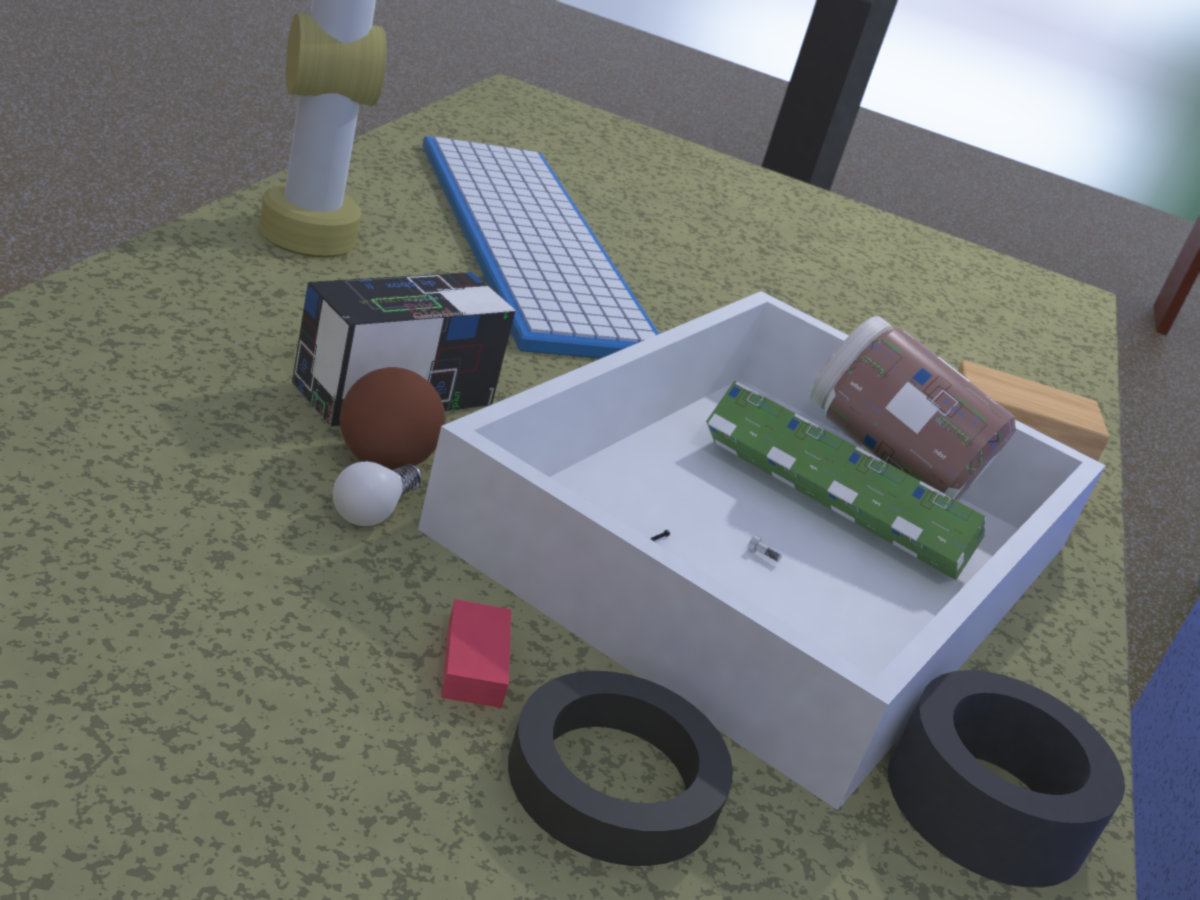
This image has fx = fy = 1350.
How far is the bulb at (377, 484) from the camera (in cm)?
80.1
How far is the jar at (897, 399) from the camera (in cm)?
93.6
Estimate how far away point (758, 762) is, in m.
0.73
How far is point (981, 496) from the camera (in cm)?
103.2
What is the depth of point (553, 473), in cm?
91.7
